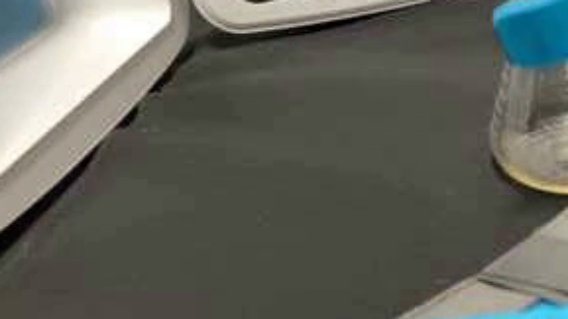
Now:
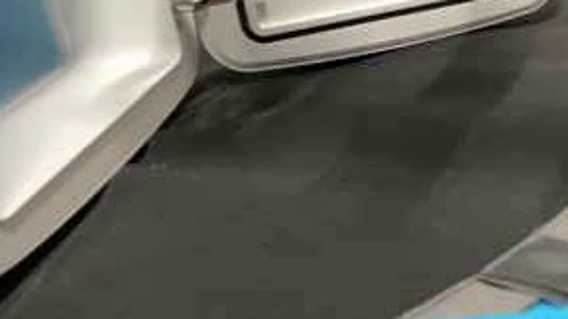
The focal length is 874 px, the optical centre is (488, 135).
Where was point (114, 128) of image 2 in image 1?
[103, 91]
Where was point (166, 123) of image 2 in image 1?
[156, 86]
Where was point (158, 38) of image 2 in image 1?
out of view
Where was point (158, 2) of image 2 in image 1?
out of view
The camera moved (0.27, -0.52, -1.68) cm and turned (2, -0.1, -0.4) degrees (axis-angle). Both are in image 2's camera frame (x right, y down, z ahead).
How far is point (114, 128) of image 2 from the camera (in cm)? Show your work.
In image 1: (103, 91)
Lens distortion: small
Without the rotation = (103, 91) rotated by (-2, 0.1, 0.4) degrees = (105, 119)
Shift in x = 105 - 114 = -9 px, too small to triangulate
Depth by eye: about 49.1 cm
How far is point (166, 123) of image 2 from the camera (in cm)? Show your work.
In image 1: (156, 86)
Lens distortion: small
Without the rotation = (156, 86) rotated by (-2, 0.1, 0.4) degrees = (158, 114)
Shift in y = 114 - 123 = -9 px, too small to triangulate
Depth by eye: about 55.7 cm
